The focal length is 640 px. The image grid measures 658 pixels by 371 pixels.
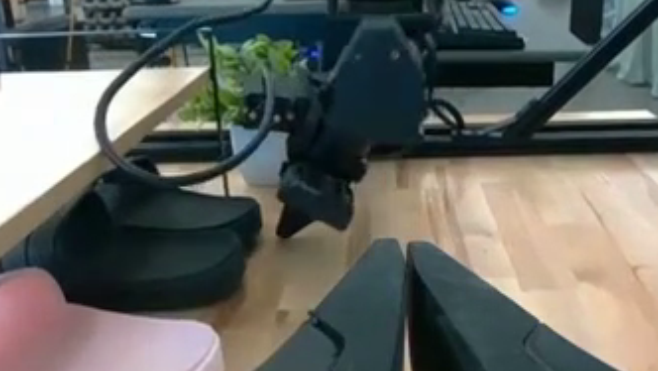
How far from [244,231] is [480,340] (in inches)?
19.90

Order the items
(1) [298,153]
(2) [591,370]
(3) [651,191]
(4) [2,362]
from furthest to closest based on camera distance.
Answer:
(3) [651,191] → (1) [298,153] → (4) [2,362] → (2) [591,370]

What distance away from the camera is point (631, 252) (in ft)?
1.746

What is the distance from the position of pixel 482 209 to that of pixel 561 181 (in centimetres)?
11.6

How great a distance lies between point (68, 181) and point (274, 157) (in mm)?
322

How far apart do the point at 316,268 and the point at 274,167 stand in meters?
0.186

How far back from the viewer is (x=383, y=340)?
70 millimetres

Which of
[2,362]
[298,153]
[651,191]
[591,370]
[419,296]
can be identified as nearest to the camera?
[591,370]

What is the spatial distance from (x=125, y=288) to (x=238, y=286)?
89 mm

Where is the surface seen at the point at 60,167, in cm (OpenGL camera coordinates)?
(-16.5, 1.1, -39.8)

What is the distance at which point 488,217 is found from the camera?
2.007ft

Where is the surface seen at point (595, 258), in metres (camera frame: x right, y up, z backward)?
(0.220, -0.060, -0.525)

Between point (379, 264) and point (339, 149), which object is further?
point (339, 149)

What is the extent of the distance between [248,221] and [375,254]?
48.1cm

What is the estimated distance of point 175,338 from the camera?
1.329 ft

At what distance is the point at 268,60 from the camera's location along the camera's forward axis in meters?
0.691

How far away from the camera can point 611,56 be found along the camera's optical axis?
0.720 metres

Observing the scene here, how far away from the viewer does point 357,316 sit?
0.250 feet

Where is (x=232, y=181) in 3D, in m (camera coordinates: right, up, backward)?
(-0.107, 0.005, -0.719)

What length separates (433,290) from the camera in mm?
85

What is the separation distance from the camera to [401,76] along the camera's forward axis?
1.334 feet

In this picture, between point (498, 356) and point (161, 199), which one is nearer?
point (498, 356)

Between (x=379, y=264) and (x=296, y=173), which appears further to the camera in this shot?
(x=296, y=173)
